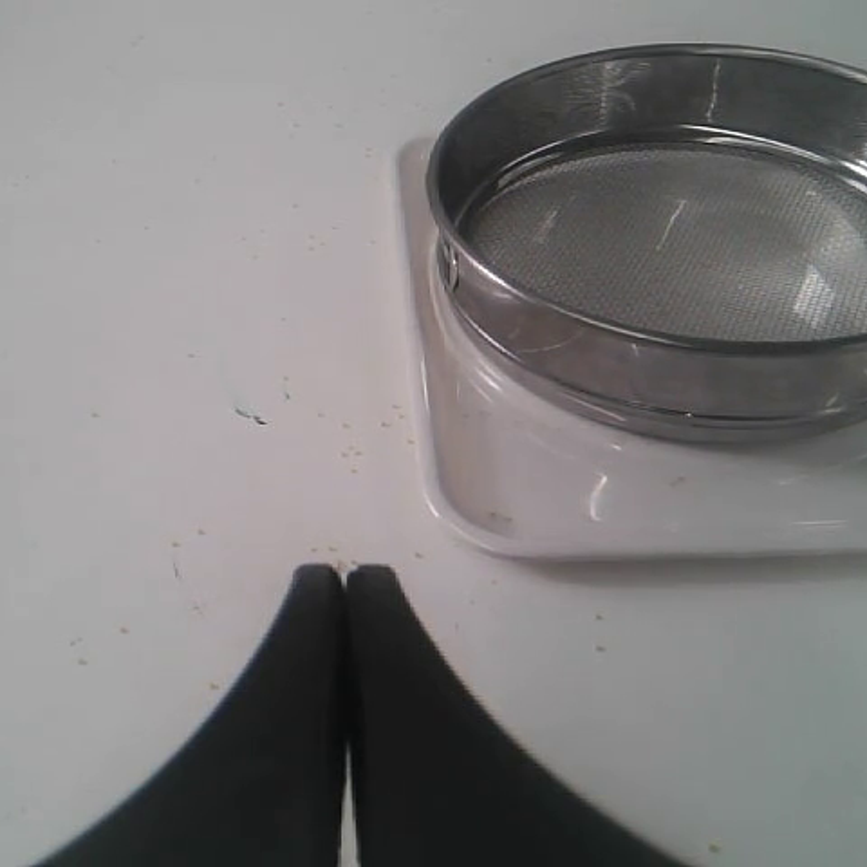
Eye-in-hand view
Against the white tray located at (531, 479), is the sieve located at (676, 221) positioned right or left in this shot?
right

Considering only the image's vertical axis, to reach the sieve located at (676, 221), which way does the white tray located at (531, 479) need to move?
up

